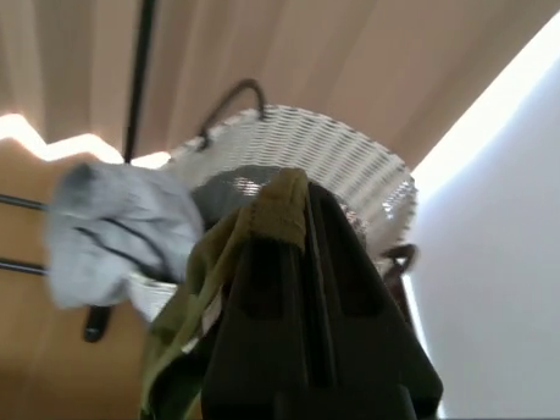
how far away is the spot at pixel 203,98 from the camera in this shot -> approximately 1000mm
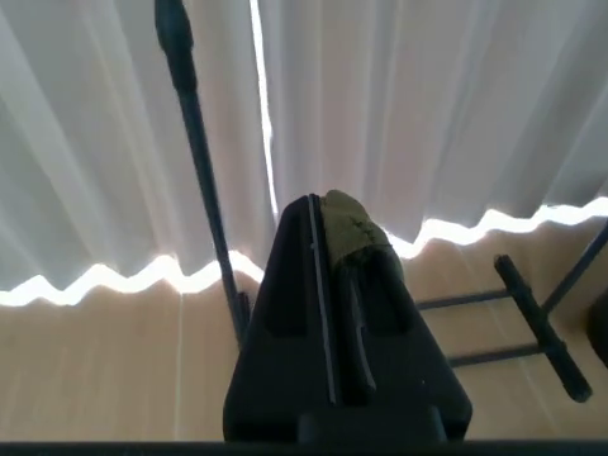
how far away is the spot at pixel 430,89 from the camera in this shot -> approximately 835mm
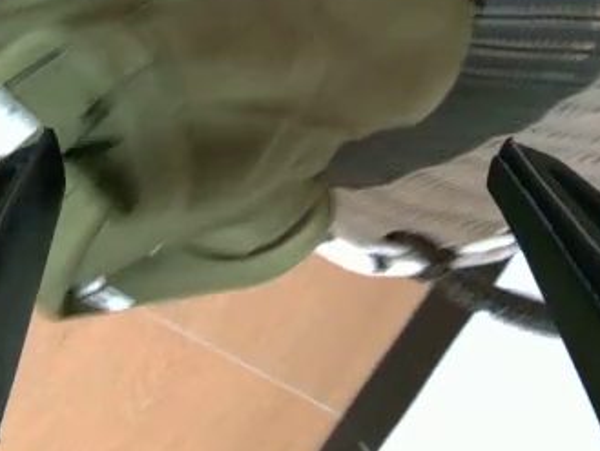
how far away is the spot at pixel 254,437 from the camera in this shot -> approximately 803mm
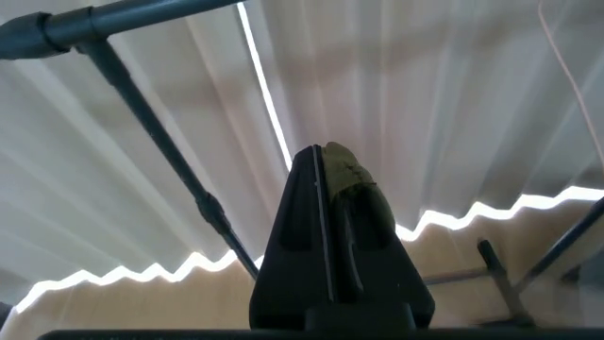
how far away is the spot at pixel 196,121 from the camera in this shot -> approximately 727mm
